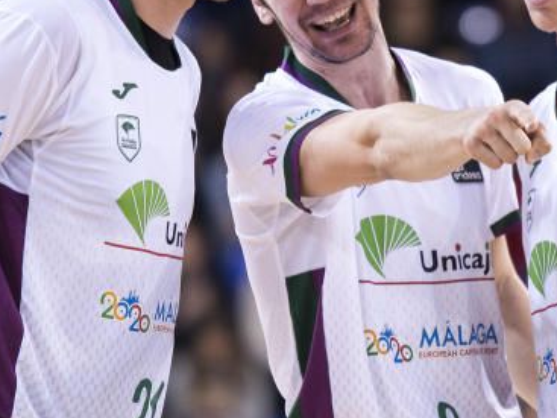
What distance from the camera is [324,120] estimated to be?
30.0 feet

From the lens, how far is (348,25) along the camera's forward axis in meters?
9.74

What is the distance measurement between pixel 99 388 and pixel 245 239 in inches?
58.0

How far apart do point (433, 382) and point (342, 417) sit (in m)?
0.25

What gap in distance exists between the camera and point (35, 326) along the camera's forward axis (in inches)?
328

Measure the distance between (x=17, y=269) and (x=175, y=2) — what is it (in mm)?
1108

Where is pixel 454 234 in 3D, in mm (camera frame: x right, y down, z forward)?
(464, 68, 9530)

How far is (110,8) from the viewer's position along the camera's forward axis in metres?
8.96

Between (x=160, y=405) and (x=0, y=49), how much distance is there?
101cm

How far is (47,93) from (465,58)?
1880 centimetres

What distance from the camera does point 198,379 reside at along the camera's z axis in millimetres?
22990

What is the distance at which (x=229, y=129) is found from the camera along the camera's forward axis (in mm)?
9766

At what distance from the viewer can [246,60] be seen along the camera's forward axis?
2820cm

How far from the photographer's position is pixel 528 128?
7.52 metres

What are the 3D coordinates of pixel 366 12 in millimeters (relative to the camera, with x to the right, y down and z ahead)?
(238, -530, 9779)

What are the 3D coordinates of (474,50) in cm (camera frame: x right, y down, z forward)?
(151, -122, 2785)

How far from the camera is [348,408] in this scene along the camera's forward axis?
927 centimetres

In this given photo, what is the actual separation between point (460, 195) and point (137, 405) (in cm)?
139

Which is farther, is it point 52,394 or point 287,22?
point 287,22
